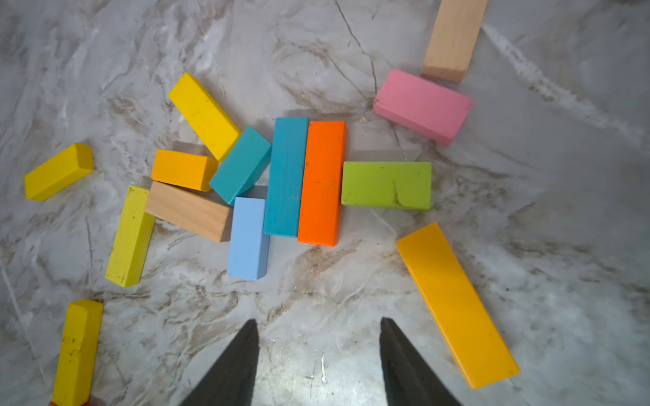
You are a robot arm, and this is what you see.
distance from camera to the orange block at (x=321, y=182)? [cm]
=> around 17.2 cm
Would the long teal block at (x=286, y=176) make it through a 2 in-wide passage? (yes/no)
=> yes
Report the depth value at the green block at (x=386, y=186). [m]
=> around 0.159 m
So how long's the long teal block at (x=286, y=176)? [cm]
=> around 8.8 cm
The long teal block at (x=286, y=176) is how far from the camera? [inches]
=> around 7.1 in
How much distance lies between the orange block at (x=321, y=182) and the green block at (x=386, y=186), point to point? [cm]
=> around 4.7 cm
